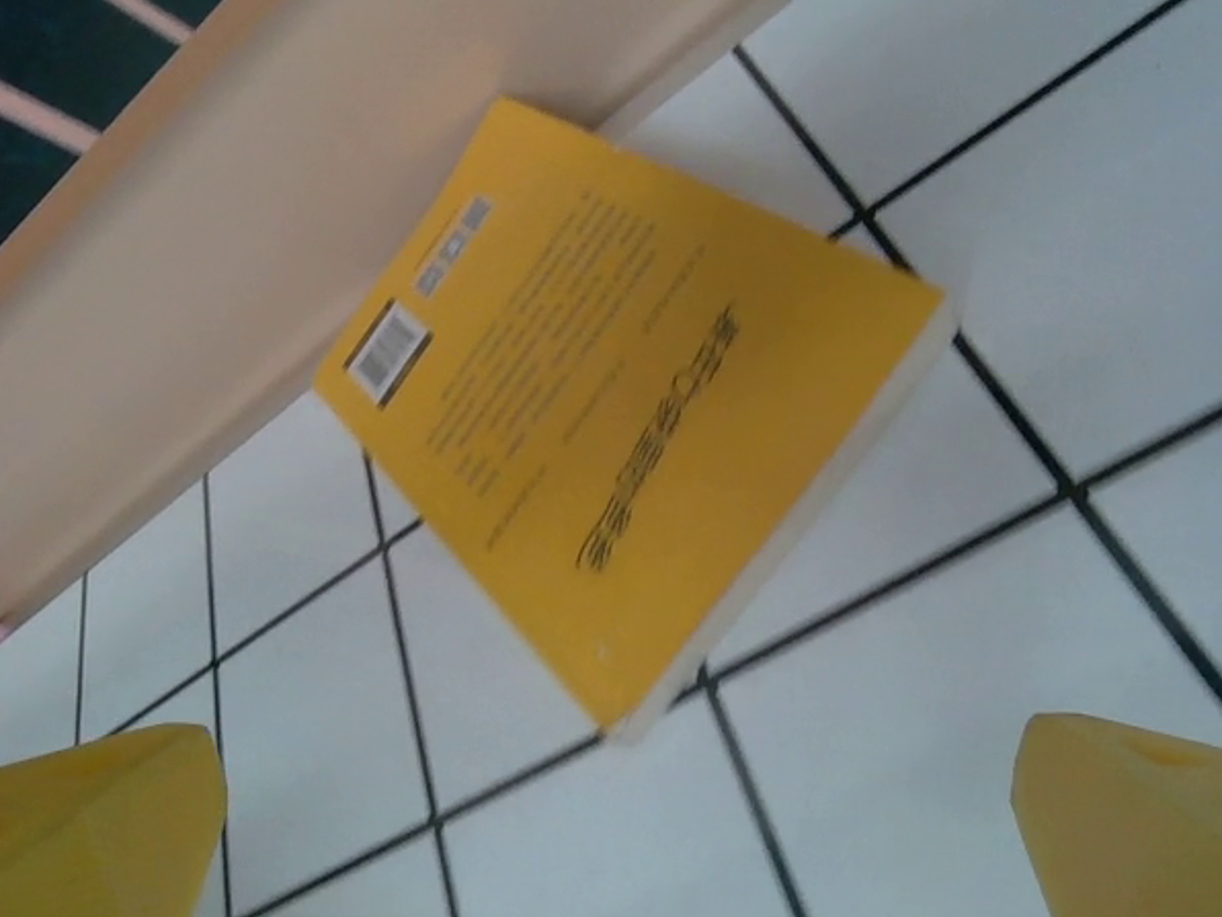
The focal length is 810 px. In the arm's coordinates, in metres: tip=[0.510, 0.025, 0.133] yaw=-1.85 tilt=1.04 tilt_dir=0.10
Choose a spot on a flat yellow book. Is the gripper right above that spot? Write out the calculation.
Flat yellow book: pixel (622, 415)
Going straight down, the gripper lands at: (896, 810)
Error right in the image ≈ -0.055 m
Error up in the image ≈ 0.110 m
Image right, in the arm's axes = (cos(yaw), sin(yaw)) = (cos(-1.85), sin(-1.85)) = (-0.276, -0.961)
Image up, in the arm's axes = (-sin(yaw), cos(yaw)) = (0.961, -0.276)
Move = error right × image right + error up × image up = -0.055 × (-0.276, -0.961) + 0.110 × (0.961, -0.276) = (0.121, 0.022) m
Goal = tip + move = (0.510, 0.025) + (0.121, 0.022) = (0.631, 0.047) m
Length of the move = √(0.121² + 0.022²) = 0.123 m
Lined up (within 0.02 m)? 0.123 ≥ 0.02, so no
